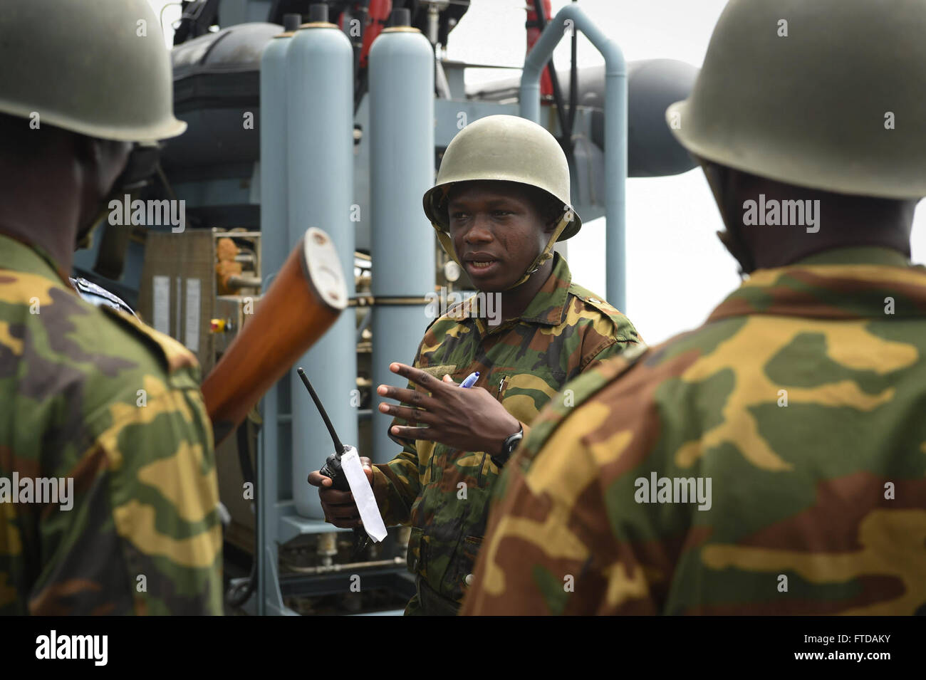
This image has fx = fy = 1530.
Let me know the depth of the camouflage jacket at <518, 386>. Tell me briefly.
Estimated at 2.59 m.
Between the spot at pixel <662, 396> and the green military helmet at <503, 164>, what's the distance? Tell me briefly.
Looks like 1.14 m.
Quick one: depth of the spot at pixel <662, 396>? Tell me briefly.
Approximately 1.68 m.
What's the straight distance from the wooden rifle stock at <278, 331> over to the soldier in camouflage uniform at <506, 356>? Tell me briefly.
Just about 0.87 m.
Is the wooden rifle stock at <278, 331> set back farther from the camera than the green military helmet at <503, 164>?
No.
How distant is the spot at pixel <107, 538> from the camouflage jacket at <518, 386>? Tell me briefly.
Roughly 1.03 m in a straight line.
